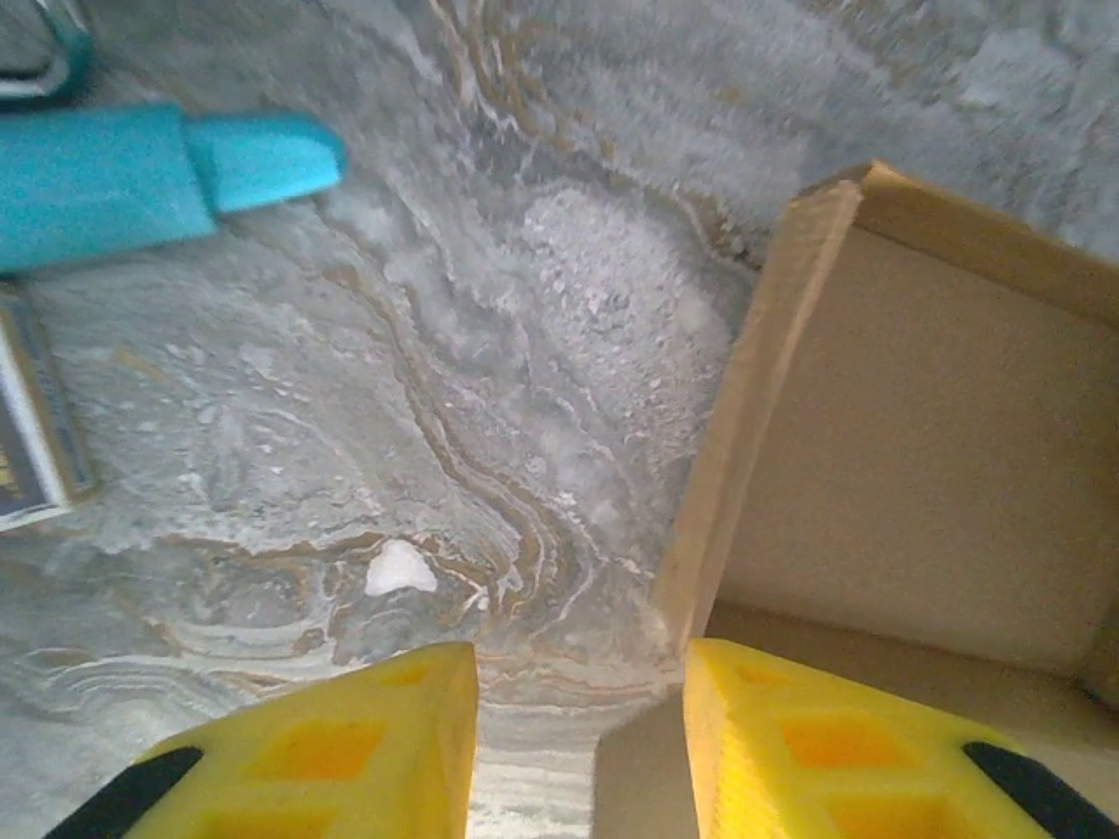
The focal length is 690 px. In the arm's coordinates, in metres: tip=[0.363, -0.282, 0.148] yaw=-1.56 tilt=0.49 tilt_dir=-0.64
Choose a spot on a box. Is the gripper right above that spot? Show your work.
Box: at (44, 464)
Going straight down, the gripper lands at: (452, 509)
Offset right in the picture ≈ -0.103 m
Offset up in the picture ≈ 0.021 m
Picture right, in the arm's axes = (cos(yaw), sin(yaw)) = (cos(-1.56), sin(-1.56)) = (0.011, -1.000)
Picture up, in the arm's axes = (-sin(yaw), cos(yaw)) = (1.000, 0.011)
Move = offset right · picture right + offset up · picture up = -0.103 · (0.011, -1.000) + 0.021 · (1.000, 0.011) = (0.020, 0.103) m
New position = tip + move = (0.363, -0.282) + (0.020, 0.103) = (0.383, -0.179) m
Distance to move = √(0.020² + 0.103²) = 0.105 m
Lined up (within 0.02 m)? 0.105 ≥ 0.02, so no
